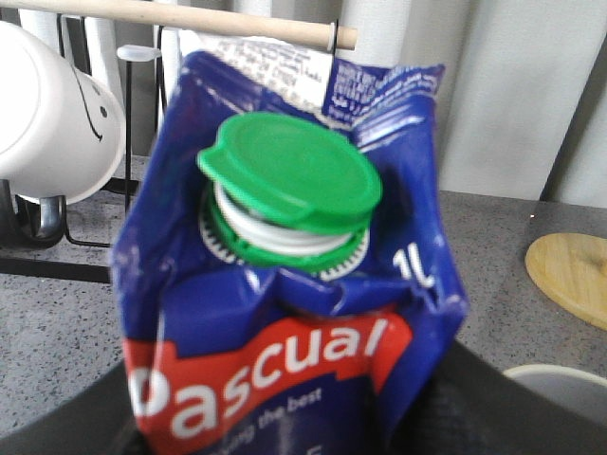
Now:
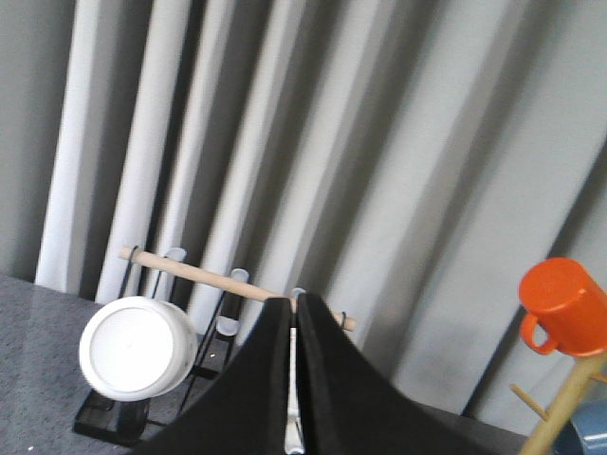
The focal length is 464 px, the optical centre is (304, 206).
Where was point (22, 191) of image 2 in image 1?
out of view
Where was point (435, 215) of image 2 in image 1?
out of view
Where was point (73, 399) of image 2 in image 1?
out of view
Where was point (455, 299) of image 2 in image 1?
[516, 24]
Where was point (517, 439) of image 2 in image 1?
out of view
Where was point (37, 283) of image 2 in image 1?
out of view
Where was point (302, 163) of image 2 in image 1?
out of view
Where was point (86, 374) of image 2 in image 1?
out of view
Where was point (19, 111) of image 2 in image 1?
out of view
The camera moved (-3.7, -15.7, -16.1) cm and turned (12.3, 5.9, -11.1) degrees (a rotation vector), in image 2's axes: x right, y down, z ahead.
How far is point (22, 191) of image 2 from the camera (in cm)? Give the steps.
Match in image 1: out of view, so can't triangulate
Depth ≈ 60.7 cm
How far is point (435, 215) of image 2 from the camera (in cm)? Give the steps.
Match in image 1: out of view, so can't triangulate
Depth ≈ 59.6 cm
